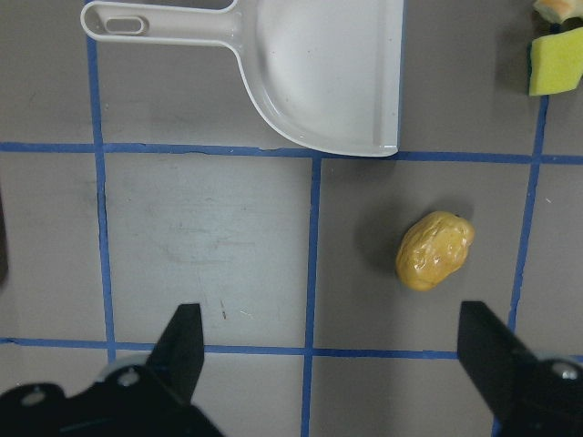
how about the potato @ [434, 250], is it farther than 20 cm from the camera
Yes.
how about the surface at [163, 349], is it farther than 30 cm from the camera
No.
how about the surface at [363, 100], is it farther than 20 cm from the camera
Yes.
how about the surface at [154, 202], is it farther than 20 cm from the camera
Yes.
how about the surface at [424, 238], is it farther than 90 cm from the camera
No.
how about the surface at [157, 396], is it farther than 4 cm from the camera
Yes.
